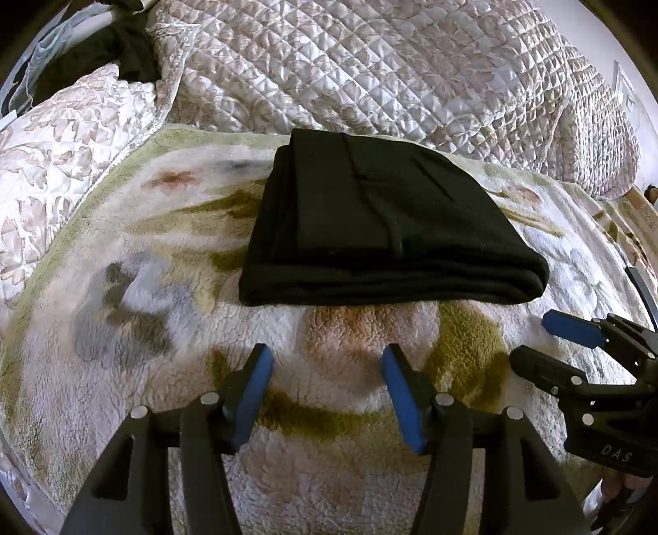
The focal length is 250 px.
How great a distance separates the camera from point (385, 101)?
333 mm

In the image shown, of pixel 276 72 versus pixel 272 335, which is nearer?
pixel 272 335

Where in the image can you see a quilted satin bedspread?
[411,62]

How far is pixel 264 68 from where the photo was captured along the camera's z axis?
28.3 centimetres

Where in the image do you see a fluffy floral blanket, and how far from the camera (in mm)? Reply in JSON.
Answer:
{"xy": [337, 342], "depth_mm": 126}

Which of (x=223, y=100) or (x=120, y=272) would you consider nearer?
(x=120, y=272)

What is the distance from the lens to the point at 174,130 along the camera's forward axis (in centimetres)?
28.8

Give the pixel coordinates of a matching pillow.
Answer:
[70, 124]

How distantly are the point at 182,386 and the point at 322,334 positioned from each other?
76 mm

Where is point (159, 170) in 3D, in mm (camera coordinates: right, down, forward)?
(-190, -129, 223)

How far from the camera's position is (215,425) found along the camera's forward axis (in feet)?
0.212

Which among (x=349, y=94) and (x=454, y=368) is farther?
(x=349, y=94)

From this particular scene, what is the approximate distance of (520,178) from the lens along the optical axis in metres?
0.327

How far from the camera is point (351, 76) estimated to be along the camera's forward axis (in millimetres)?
306

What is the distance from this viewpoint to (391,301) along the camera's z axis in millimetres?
139

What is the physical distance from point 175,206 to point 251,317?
133 mm

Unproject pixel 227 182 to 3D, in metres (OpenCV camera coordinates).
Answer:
(-0.095, -0.099, 0.221)

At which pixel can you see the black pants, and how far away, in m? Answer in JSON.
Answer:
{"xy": [383, 222], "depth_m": 0.141}

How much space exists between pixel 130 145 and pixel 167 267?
26.8cm

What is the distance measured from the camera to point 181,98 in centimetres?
28.5

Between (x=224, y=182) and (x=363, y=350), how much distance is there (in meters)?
0.201
